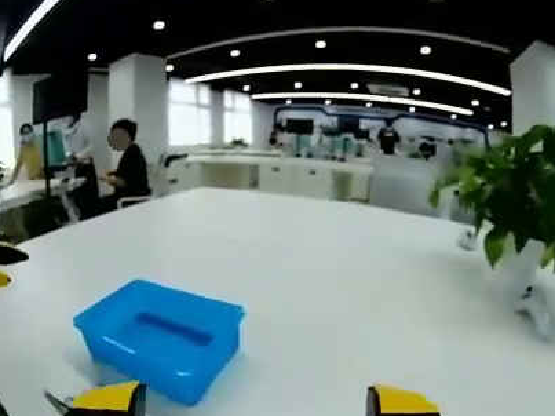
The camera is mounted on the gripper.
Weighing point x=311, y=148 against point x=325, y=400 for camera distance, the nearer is point x=325, y=400.
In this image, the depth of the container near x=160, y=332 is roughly 315 millimetres.
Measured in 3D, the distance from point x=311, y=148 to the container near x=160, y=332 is 5303 millimetres.
